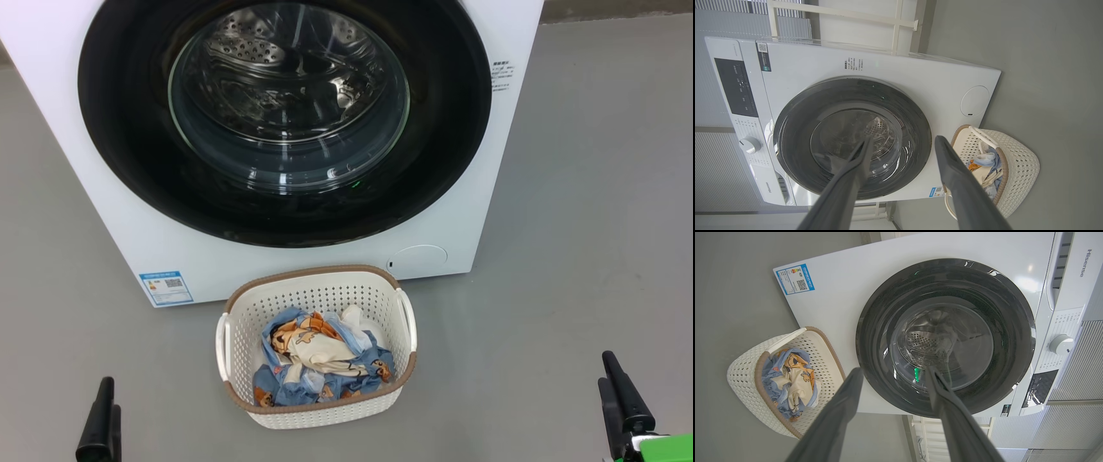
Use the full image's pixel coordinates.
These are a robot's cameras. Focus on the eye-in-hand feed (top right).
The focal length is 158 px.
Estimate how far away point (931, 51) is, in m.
0.999
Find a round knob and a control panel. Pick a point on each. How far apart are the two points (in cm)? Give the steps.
Round knob: at (750, 145), depth ≈ 44.3 cm
Control panel: at (735, 86), depth ≈ 37.9 cm
Difference across the image ≈ 16.1 cm
Depth difference = 44.3 - 37.9 = 6.4 cm
Total distance = sqrt(difference across the image^2 + depth difference^2) = sqrt(16.1^2 + 6.4^2) = 17.3 cm
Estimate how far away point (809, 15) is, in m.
1.009
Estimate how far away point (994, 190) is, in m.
0.421
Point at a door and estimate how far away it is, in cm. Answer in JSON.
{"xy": [851, 137], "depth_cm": 53.2}
